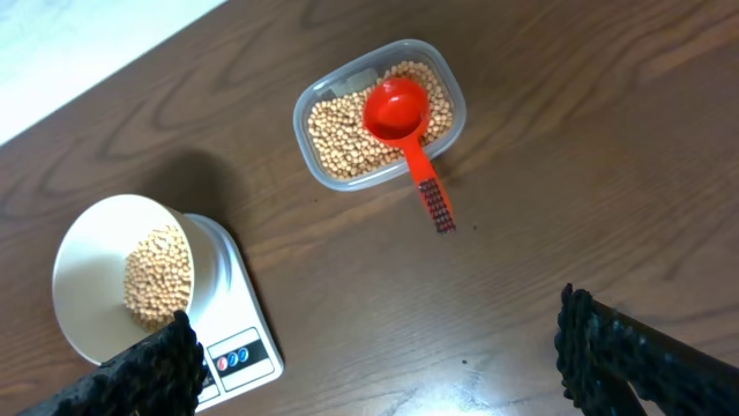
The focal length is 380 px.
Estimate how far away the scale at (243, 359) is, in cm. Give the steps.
Physical span ~ 17.6 cm
Opposite edges: (228, 235), (240, 393)
Apparent span = sqrt((240 - 228)**2 + (393 - 235)**2) = 158 px
Depth = focal length * physical span / apparent span = 380 * 17.6 / 158 = 42.3 cm
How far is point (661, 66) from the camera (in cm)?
37.4
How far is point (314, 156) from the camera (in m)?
0.369
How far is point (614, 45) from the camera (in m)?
0.385
